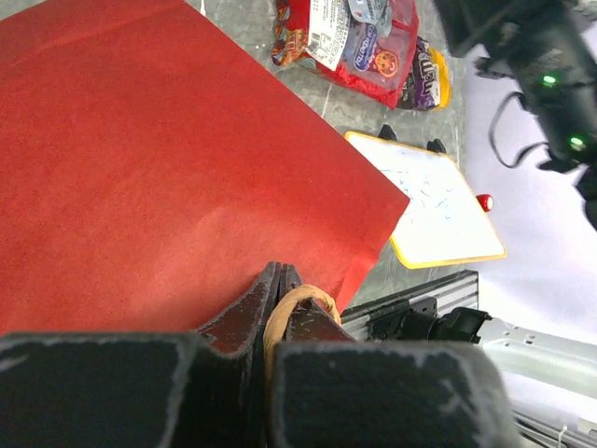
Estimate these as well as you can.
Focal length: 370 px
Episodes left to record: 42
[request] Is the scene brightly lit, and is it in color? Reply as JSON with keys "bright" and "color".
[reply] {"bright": true, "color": true}
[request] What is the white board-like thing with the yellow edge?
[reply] It looks like a small whiteboard with a yellow frame and some faint marks on it.
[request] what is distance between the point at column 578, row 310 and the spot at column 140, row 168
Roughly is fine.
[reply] 83 centimeters.
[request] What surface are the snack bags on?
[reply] A mottled grey surface
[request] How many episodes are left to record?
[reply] There are 42 episodes left to record.
